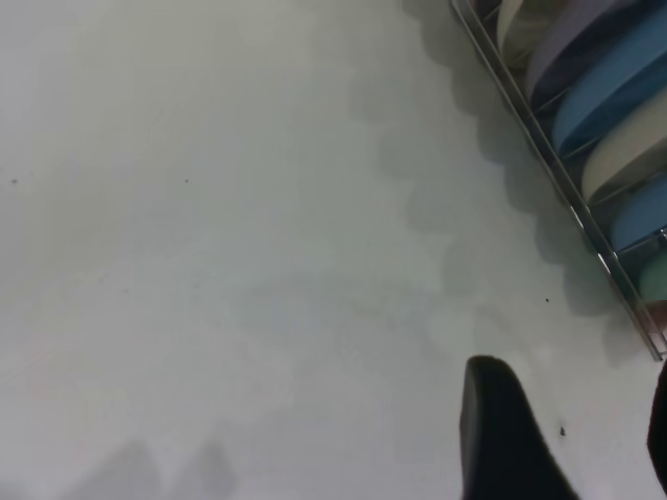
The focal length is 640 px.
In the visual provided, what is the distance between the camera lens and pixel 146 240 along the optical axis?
275mm

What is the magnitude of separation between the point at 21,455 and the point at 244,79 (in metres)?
0.207

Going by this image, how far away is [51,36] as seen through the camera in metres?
0.286

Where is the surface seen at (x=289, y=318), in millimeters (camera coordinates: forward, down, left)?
(297, 28, 24)

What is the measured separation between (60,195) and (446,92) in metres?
0.258

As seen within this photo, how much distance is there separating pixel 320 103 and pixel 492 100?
147mm

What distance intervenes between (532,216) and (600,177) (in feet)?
0.167

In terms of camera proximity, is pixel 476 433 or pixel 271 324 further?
pixel 271 324

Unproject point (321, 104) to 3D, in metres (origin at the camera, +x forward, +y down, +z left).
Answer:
(0.359, -0.086, 0.011)

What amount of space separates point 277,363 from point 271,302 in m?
0.028

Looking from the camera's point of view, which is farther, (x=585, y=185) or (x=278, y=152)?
(x=585, y=185)

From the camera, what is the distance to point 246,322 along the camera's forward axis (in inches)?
11.22

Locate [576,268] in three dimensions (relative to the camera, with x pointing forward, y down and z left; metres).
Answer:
(0.424, 0.007, -0.156)

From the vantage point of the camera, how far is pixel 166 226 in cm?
28.2

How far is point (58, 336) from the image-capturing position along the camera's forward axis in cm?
24.2

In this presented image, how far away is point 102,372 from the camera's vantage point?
0.806ft

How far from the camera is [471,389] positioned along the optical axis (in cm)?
11.8

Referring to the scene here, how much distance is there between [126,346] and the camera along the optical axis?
254 mm

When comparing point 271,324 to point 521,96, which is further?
point 521,96

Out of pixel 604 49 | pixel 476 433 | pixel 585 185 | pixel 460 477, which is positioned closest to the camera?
pixel 476 433

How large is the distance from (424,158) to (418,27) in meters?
0.105

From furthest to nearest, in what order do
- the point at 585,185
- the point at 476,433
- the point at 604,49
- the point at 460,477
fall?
the point at 585,185 > the point at 604,49 > the point at 460,477 > the point at 476,433

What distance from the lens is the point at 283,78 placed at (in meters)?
0.351
